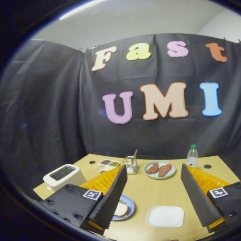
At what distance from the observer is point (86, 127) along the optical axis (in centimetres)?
113.9

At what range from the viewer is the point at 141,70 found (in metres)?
0.882

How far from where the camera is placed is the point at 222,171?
0.376 meters

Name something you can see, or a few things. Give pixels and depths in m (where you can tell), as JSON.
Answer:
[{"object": "pale wooden table", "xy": [152, 194], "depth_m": 0.405}, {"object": "blue round plate", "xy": [129, 205], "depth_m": 0.341}, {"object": "white boxy toaster", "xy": [64, 175]}]

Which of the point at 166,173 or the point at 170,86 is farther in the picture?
the point at 170,86

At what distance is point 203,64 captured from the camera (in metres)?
0.627

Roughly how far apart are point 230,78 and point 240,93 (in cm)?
18.5

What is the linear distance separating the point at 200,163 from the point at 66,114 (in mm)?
1262

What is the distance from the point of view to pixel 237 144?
0.494 metres

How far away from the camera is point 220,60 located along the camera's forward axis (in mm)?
532

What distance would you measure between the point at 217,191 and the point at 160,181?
0.578m

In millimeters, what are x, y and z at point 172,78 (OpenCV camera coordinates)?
(401, -407, 766)

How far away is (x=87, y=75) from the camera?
114.9cm

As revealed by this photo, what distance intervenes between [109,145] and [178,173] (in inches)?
28.00

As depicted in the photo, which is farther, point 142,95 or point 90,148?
point 90,148

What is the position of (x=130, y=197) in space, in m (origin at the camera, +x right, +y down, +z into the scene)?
(0.011, 0.422, 0.413)

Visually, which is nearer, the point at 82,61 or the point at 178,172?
the point at 178,172

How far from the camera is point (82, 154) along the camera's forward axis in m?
1.090
